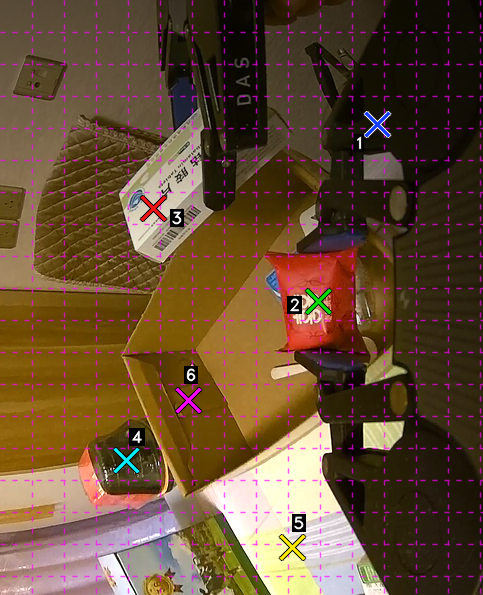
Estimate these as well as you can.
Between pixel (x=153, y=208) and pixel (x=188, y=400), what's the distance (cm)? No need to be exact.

30

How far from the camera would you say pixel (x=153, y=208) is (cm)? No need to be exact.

20

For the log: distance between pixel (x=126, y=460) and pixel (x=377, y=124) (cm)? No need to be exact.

48

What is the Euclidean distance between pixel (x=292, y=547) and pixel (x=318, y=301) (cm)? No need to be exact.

41

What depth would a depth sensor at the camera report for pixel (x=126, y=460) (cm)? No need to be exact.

41

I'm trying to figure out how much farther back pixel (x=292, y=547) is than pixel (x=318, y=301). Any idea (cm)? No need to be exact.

23

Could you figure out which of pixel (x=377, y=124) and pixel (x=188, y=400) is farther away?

pixel (x=188, y=400)

